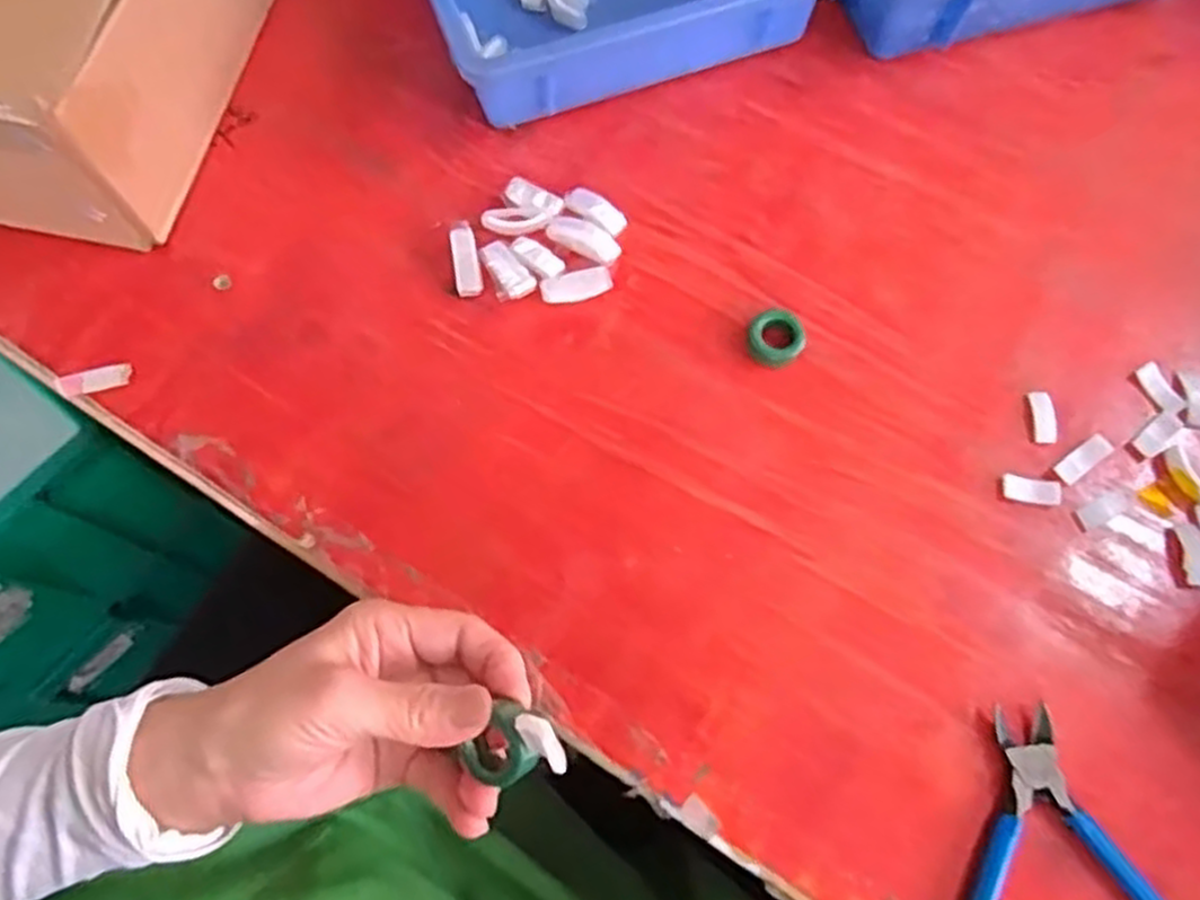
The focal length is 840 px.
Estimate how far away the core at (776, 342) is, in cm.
46.4
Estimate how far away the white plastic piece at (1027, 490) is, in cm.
44.2
